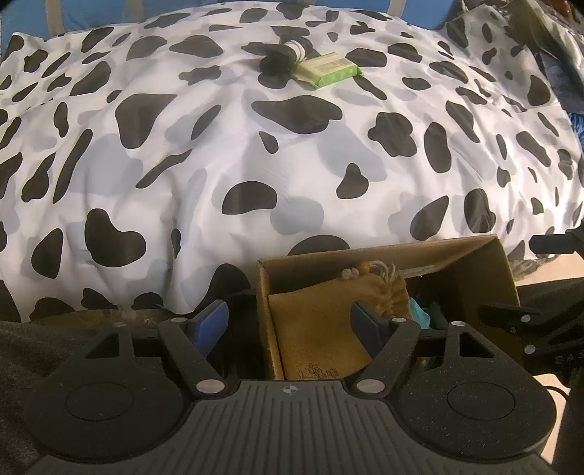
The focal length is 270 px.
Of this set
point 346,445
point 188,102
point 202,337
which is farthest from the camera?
point 188,102

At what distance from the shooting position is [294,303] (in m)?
0.209

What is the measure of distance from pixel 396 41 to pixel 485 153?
28.9 cm

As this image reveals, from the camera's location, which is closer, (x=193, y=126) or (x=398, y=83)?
(x=193, y=126)

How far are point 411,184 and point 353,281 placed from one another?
0.461 feet

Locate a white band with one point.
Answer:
[298,50]

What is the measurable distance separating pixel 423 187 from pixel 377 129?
87mm

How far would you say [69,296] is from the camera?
0.781ft

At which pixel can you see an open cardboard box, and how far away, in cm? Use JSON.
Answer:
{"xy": [383, 251], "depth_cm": 22.3}

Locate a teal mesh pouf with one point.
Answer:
(419,314)

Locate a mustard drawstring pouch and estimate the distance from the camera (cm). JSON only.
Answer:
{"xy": [321, 329], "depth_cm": 21.2}

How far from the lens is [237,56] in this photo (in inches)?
13.21

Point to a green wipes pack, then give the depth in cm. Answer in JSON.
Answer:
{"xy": [328, 69], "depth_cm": 31.0}

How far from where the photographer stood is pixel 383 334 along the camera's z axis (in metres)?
0.101

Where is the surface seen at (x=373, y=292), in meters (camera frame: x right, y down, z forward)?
(0.074, 0.043, 0.230)

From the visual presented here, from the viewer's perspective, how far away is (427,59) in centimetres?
38.3

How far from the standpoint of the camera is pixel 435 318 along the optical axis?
29.3cm

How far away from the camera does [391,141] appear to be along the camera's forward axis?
0.288m

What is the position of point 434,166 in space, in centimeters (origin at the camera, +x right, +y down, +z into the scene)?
(17.6, -9.4, 28.8)

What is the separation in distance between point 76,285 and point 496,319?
393mm

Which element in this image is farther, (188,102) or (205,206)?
(188,102)

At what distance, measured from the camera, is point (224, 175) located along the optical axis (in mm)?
245
